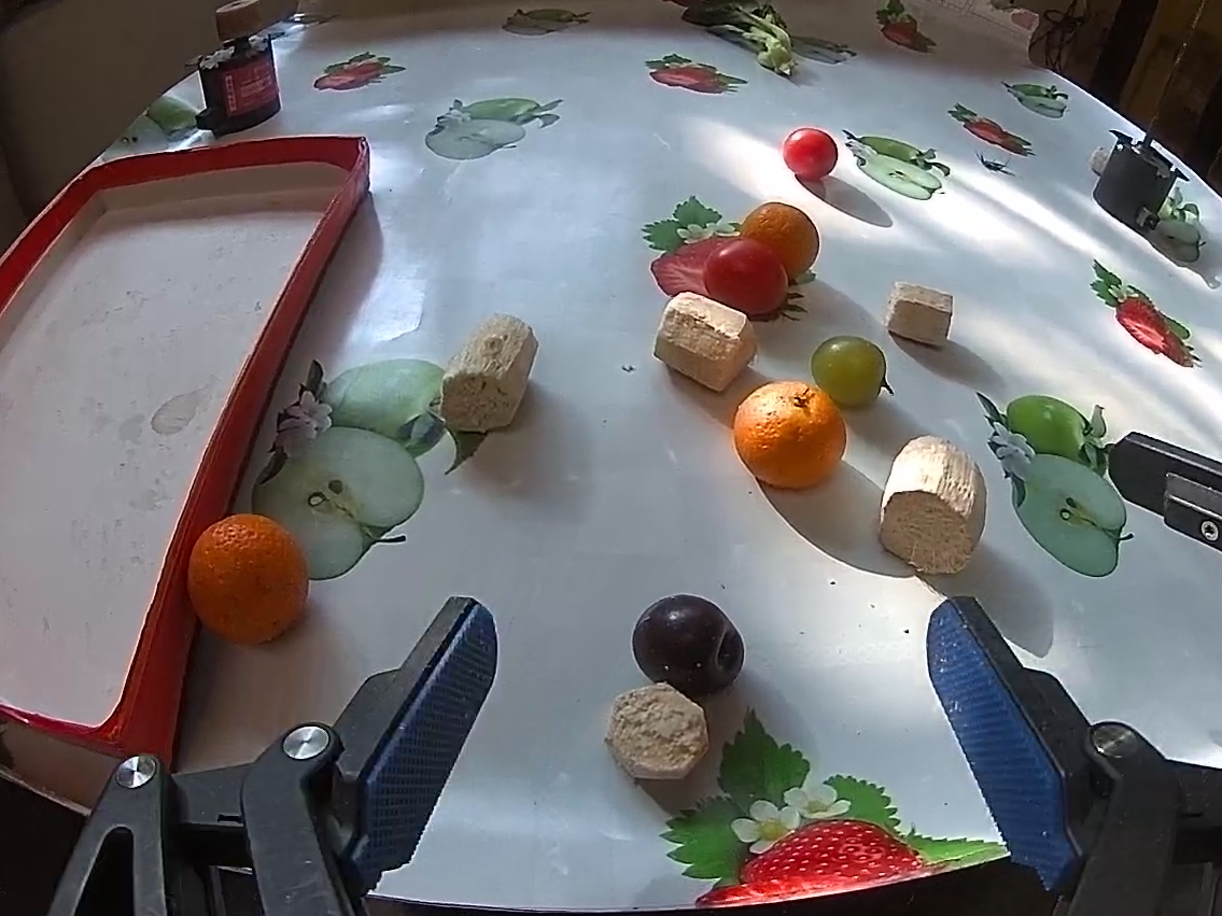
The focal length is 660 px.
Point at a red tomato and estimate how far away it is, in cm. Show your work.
Position in the image: (745, 277)
Edge pixels: (708, 258), (787, 292)
Span in the image = sqrt((787 - 708)**2 + (292 - 258)**2) = 86 px
True span ~ 3.5 cm
Distance from the camera = focal length * true span / span in the image = 660 * 3.5 / 86 = 26.9 cm
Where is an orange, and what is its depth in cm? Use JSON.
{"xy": [249, 568], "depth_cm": 13.6}
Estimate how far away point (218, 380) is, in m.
0.203
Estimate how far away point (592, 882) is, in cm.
13.0
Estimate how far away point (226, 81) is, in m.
0.313
